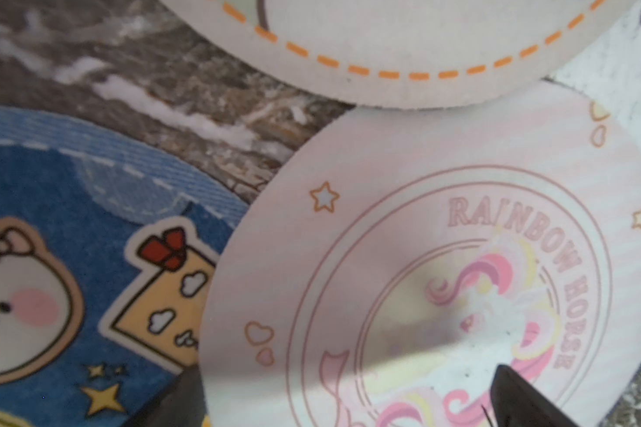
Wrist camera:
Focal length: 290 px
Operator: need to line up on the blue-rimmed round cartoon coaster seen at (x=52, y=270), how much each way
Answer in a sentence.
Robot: Pointing the fingers straight at the blue-rimmed round cartoon coaster seen at (x=52, y=270) calls for a shift of 8.0 centimeters left and 4.0 centimeters up.
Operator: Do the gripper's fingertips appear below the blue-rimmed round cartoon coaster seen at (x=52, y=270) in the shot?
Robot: Yes.
